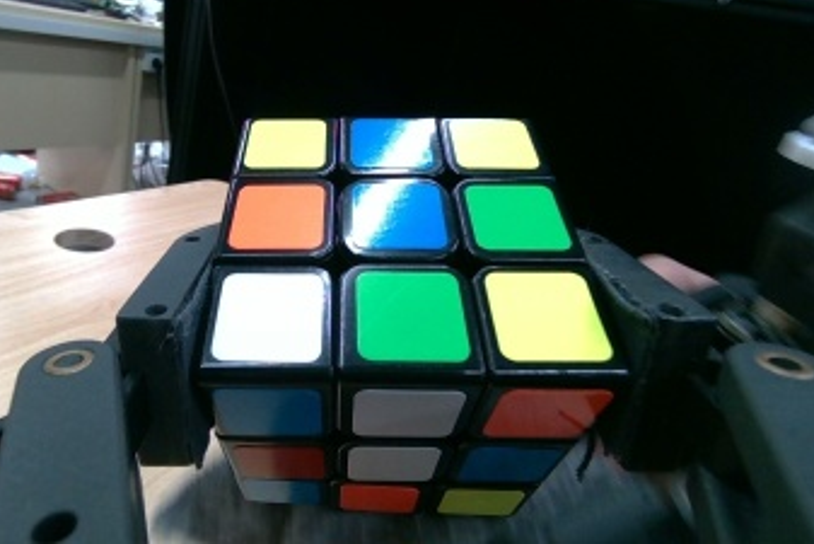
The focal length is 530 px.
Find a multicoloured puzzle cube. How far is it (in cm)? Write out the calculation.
Position in the image: (414, 366)
Edge pixels: (211, 316), (605, 316)
Apparent size = 605 − 211 = 394 px
Physical size ≈ 6.2 cm
Distance from the camera = focal length × physical size ÷ apparent size = 530 × 6.2 ÷ 394 = 8.3 cm
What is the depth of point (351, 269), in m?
0.09
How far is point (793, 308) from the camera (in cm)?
14.2
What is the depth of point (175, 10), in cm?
141.7
